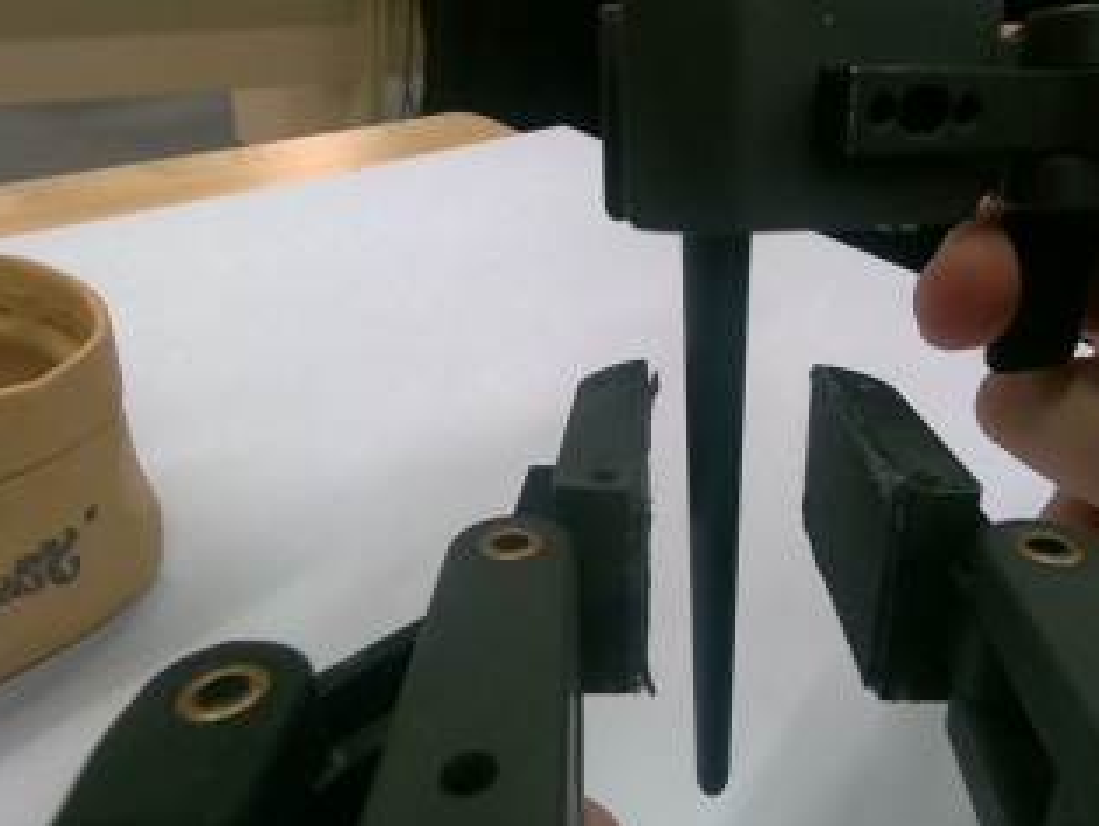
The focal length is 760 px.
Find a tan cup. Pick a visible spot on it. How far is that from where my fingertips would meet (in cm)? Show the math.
Where the fingertips would meet: at (721, 433), depth ≈ 11.2 cm
Tan cup: at (33, 498), depth ≈ 15.8 cm
Forward = object depth − fingertip depth = 15.8 − 11.2 = 4.6 cm
Right of the fingertips ≈ -14.0 cm
Down from the fingertips ≈ 1.5 cm
Distance = √(forward² + right² + down²) = √(4.6² + (-14.0)² + 1.5²) = 14.8 cm
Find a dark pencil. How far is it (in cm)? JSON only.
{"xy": [712, 267], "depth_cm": 7.6}
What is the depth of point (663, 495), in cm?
27.5
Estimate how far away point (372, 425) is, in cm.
27.5
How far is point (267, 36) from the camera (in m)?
1.533
